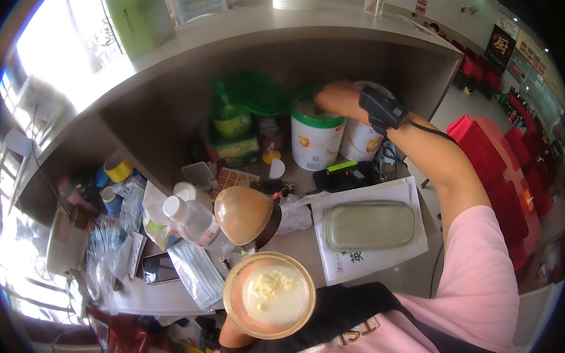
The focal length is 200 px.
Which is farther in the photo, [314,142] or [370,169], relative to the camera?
[370,169]

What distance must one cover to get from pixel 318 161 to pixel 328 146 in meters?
0.053

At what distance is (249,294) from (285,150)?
40.0 centimetres

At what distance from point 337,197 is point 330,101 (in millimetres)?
209

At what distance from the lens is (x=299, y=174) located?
50.8 centimetres

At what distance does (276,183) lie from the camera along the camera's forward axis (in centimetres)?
48.6

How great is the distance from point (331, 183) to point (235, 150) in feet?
0.814

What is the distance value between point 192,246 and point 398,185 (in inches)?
20.60

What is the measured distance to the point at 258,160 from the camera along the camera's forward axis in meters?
0.517

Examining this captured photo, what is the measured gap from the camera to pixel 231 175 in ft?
1.662

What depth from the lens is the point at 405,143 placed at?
24.5 centimetres

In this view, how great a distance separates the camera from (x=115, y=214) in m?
0.404

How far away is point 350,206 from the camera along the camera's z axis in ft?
1.241

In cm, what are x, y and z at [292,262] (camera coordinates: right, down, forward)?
(0.8, 6.8, 14.5)

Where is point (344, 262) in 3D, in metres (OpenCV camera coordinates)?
(0.136, 0.185, 0.380)

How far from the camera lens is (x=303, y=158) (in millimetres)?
475

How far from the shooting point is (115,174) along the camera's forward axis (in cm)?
37.4

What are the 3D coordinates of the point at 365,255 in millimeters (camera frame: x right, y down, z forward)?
(190, 178, 389)

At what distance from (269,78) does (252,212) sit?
343 mm
